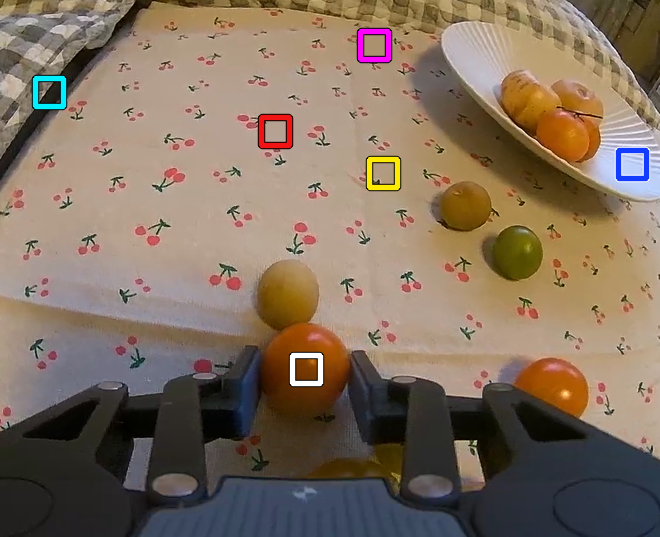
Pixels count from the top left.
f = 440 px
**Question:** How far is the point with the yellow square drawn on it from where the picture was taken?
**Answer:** 24.6 centimeters

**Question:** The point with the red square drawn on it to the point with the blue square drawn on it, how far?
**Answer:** 28.1 centimeters

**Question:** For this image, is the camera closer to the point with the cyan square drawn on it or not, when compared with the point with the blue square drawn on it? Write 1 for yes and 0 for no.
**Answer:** 1

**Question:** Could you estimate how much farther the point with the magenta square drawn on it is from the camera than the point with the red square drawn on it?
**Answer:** 7.7 centimeters

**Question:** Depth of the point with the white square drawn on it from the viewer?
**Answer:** 13.5 centimeters

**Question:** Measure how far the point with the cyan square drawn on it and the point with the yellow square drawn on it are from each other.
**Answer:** 21.8 centimeters

